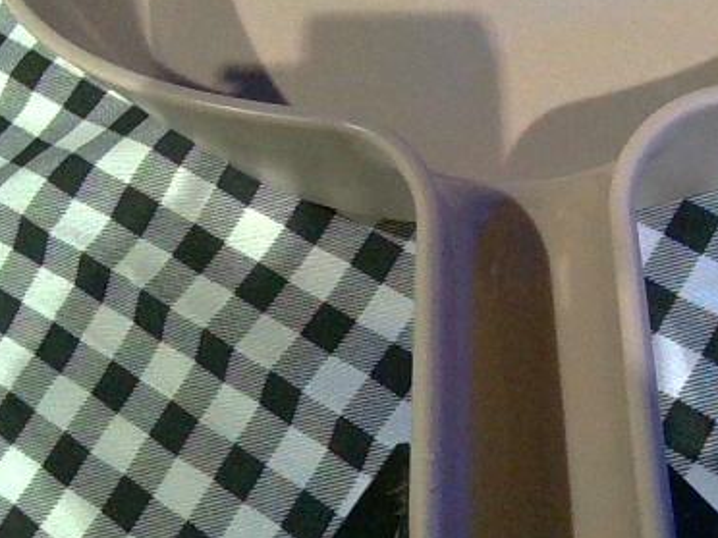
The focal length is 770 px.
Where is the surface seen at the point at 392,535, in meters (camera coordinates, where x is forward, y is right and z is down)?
(0.081, 0.004, 0.028)

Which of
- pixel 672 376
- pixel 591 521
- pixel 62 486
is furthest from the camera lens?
pixel 62 486

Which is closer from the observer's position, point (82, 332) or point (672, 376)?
point (672, 376)

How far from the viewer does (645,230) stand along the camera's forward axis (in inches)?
6.48

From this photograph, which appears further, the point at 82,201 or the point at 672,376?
the point at 82,201

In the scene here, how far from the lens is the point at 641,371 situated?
0.270ft

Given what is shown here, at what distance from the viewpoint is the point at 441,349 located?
0.292ft

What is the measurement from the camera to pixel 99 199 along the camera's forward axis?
0.660 ft

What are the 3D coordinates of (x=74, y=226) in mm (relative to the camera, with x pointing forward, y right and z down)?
(201, -70, -10)

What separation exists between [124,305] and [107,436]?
31mm

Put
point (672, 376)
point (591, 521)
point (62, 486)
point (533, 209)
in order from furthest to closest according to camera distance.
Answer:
point (62, 486) → point (672, 376) → point (533, 209) → point (591, 521)

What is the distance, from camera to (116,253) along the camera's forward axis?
198 mm

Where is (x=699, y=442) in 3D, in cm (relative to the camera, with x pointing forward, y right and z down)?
(14.7, 6.9, 3.5)

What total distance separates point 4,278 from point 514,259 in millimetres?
146

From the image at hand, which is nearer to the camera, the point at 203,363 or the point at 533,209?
the point at 533,209

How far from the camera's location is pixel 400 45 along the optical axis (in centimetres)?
18.1

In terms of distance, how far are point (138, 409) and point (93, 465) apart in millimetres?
16

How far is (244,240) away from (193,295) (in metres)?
0.018

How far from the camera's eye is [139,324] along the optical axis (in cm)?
19.2

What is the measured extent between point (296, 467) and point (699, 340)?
0.091 meters

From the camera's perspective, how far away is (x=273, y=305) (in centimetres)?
18.3

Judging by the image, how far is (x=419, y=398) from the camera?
0.085 meters
